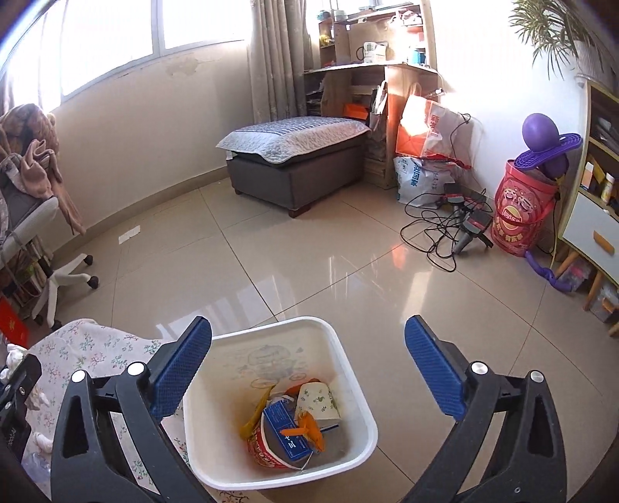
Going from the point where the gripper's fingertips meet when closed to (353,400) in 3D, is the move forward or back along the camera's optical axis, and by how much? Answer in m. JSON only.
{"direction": "forward", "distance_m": 0.115}

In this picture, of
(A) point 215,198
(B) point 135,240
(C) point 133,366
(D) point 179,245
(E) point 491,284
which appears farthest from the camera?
(A) point 215,198

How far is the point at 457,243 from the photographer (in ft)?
2.489

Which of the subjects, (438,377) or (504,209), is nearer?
(438,377)

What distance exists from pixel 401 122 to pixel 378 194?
403 millimetres

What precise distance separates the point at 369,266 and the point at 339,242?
0.540ft

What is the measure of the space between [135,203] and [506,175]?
210.0 cm

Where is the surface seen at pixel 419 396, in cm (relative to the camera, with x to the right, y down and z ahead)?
(24.8, 32.2, 42.5)

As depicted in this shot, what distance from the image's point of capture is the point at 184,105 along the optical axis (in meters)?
1.202

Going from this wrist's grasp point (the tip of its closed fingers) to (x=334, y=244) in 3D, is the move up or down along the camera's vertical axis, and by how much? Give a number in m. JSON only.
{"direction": "up", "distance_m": 0.069}

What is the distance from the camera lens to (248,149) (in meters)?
0.955

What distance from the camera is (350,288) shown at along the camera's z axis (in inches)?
27.80

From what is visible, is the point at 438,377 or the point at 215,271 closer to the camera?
the point at 438,377

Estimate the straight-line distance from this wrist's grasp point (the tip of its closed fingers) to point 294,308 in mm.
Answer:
552

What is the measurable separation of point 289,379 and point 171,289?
0.599 meters

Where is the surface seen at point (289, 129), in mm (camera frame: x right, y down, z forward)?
(-89, -528, 918)

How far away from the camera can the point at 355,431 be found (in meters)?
0.272

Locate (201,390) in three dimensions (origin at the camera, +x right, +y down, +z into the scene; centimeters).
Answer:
(-15.5, 19.6, 27.3)

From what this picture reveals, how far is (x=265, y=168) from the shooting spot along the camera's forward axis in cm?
98.7

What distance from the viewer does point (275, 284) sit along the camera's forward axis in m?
0.748

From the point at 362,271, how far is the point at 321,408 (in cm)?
48.1

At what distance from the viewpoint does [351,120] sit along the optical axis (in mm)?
1054

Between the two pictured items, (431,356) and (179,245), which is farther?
(179,245)

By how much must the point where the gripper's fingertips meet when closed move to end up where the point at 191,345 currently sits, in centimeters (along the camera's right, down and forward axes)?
(-5.0, 0.2, -4.5)

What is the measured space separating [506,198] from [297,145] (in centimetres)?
86.8

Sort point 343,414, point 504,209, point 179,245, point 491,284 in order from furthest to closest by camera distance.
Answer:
1. point 179,245
2. point 504,209
3. point 491,284
4. point 343,414

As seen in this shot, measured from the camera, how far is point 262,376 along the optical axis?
38.6 centimetres
